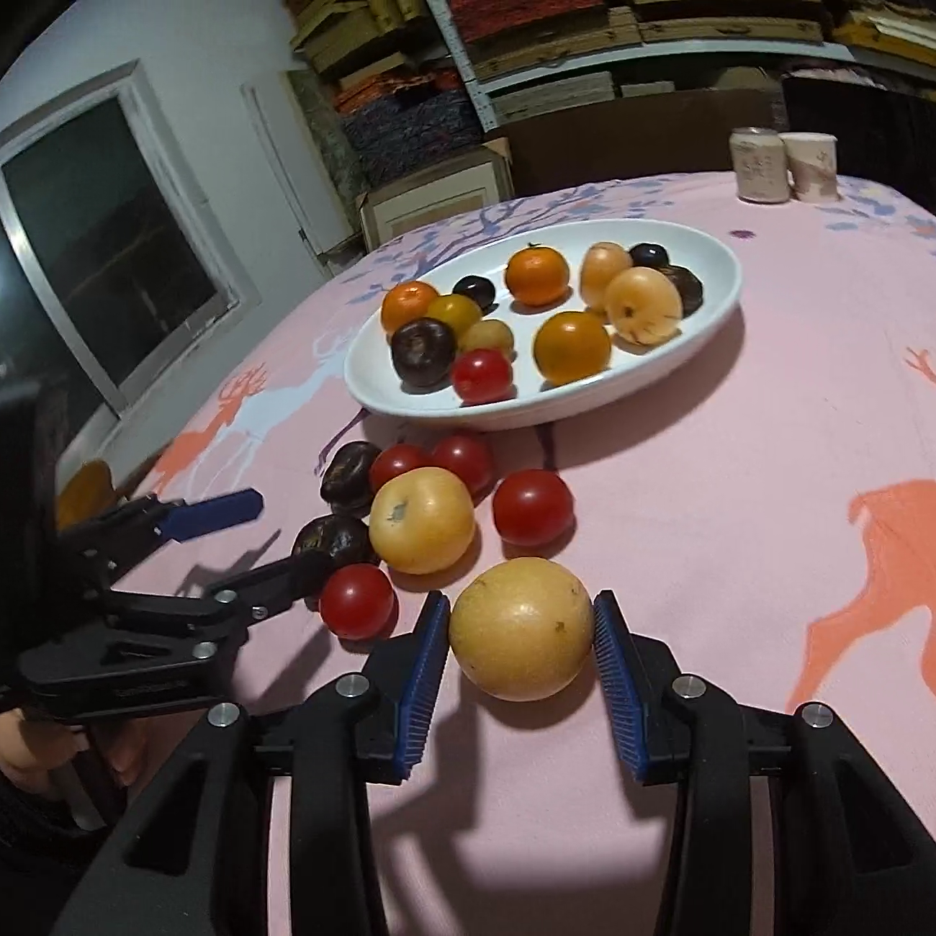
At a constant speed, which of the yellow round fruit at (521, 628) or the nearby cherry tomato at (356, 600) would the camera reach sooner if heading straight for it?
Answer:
the yellow round fruit
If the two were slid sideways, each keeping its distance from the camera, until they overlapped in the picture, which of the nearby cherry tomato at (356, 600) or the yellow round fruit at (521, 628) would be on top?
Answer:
the yellow round fruit
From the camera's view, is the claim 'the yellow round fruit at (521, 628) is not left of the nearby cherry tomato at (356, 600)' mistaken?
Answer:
no
